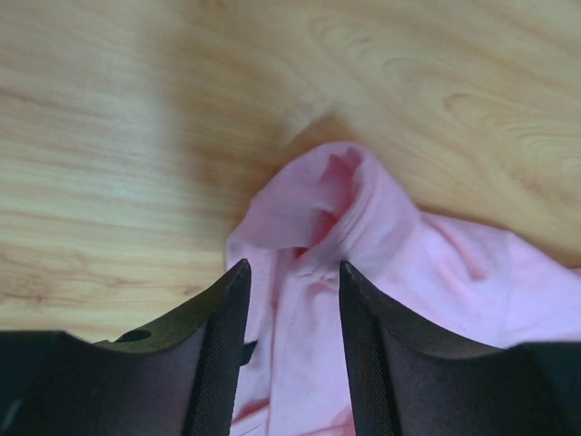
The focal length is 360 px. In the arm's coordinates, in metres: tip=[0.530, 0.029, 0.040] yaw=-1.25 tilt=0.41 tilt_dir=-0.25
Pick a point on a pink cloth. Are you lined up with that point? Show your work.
Pink cloth: at (333, 208)
Spot straight below the gripper: (287, 250)
Offset right in the picture: about 0.017 m
Offset up in the picture: about 0.024 m
Picture right, in the arm's axes = (cos(yaw), sin(yaw)) = (cos(-1.25), sin(-1.25)) = (0.315, -0.949)
Picture up, in the arm's axes = (-sin(yaw), cos(yaw)) = (0.949, 0.315)
Move = offset right * picture right + offset up * picture up = 0.017 * (0.315, -0.949) + 0.024 * (0.949, 0.315) = (0.028, -0.009) m
New position = tip + move = (0.530, 0.029) + (0.028, -0.009) = (0.558, 0.020) m
Distance to move = sqrt(0.028^2 + (-0.009)^2) = 0.029 m
Lined up (within 0.02 m)? 0.029 >= 0.02, so no
